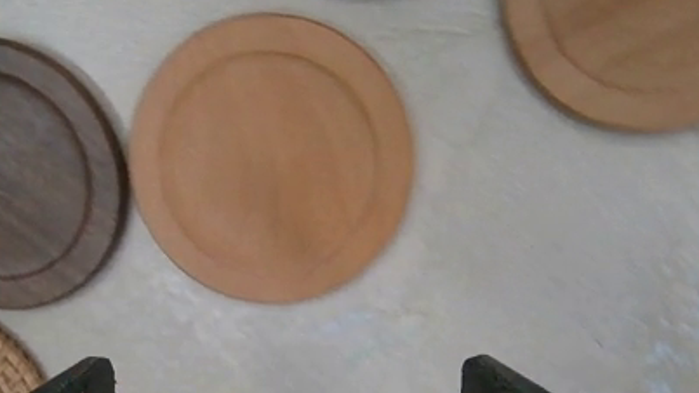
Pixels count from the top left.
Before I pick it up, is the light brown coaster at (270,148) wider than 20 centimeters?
no

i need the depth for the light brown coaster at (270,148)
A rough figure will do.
The light brown coaster at (270,148) appears at a camera distance of 21 centimeters.

